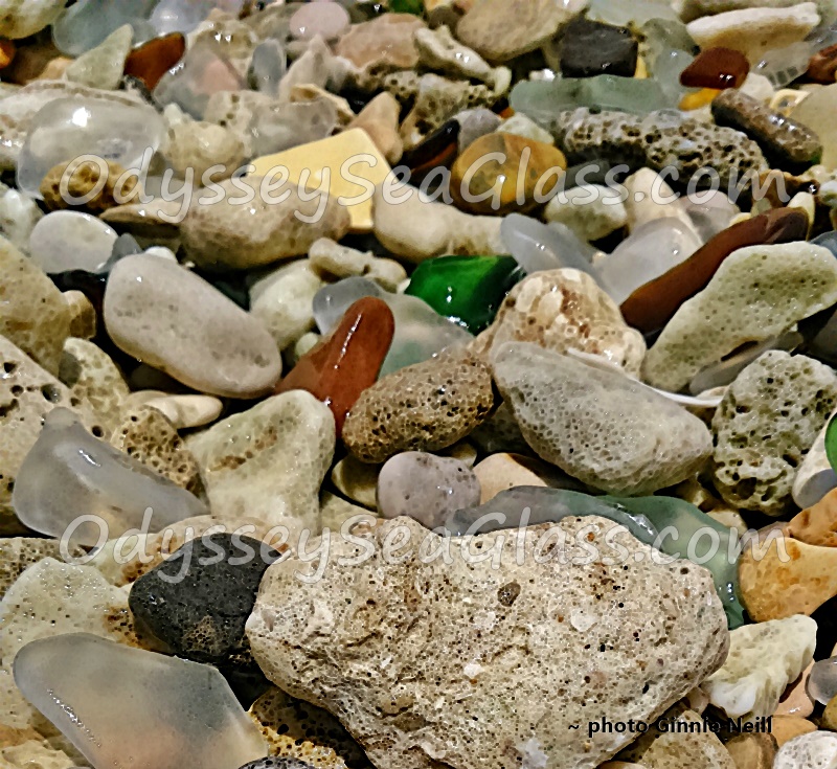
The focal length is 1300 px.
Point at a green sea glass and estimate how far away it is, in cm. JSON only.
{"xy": [587, 95], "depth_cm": 23.3}
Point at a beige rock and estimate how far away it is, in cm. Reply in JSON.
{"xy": [563, 319], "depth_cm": 18.9}
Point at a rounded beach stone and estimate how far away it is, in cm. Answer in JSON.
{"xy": [187, 330], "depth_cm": 19.3}
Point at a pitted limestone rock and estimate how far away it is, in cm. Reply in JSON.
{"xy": [598, 422], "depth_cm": 17.4}
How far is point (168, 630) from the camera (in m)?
0.16
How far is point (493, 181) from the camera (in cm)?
22.0
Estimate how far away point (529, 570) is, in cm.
15.2
